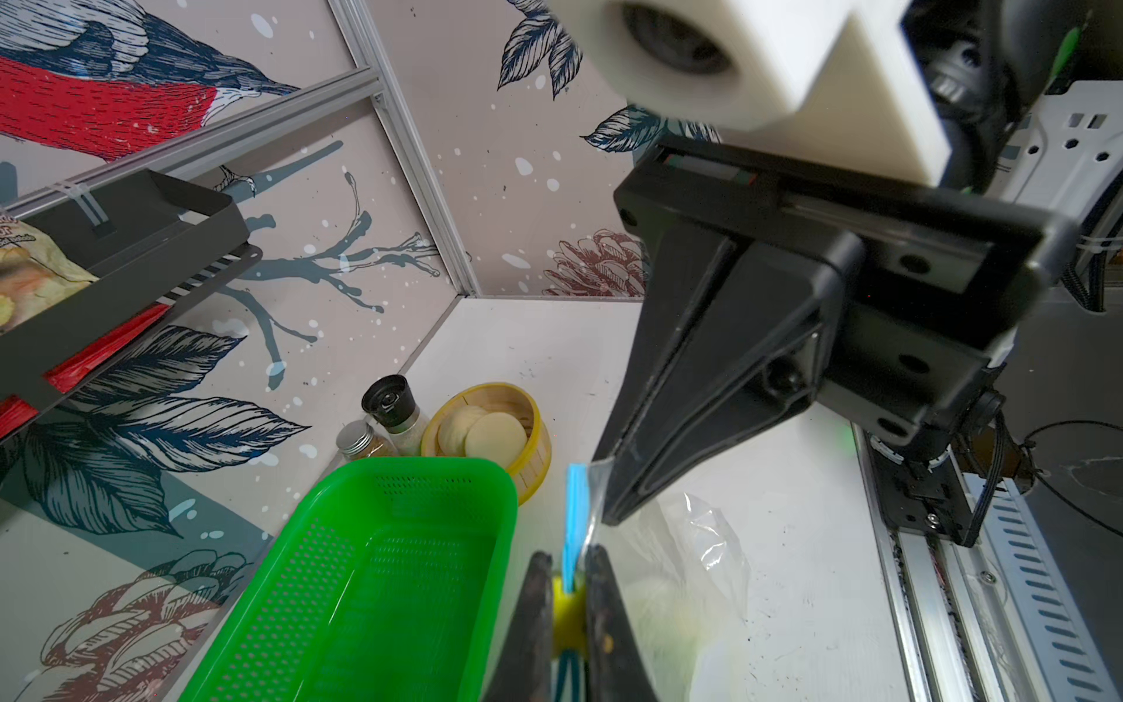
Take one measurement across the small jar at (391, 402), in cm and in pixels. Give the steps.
Real size ≈ 9.5 cm
Endpoints: (375, 382), (421, 439)
Size in the image = √((421 - 375)² + (439 - 382)²) = 73 px
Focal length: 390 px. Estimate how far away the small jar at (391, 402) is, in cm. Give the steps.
Depth = focal length · real size / size in the image = 390 · 9.5 / 73 = 50.8 cm
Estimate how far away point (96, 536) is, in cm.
43.0
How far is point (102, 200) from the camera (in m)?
0.373
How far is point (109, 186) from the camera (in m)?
0.375
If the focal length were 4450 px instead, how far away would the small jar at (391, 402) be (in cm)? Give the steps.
Depth = focal length · real size / size in the image = 4450 · 9.5 / 73 = 579.1 cm
